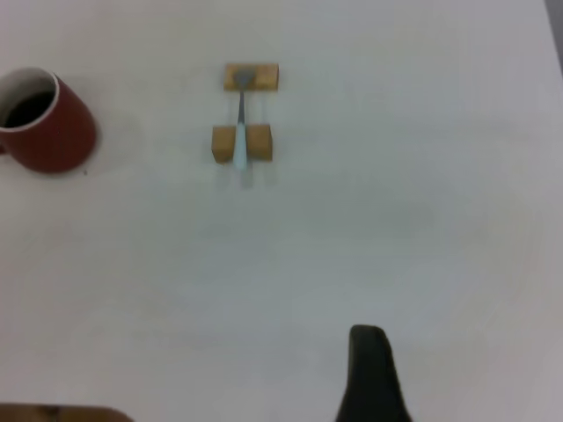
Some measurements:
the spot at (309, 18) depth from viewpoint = 25 in
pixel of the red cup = (48, 123)
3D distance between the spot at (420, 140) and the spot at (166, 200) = 11 in
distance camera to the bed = bed not visible
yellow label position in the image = not in the image
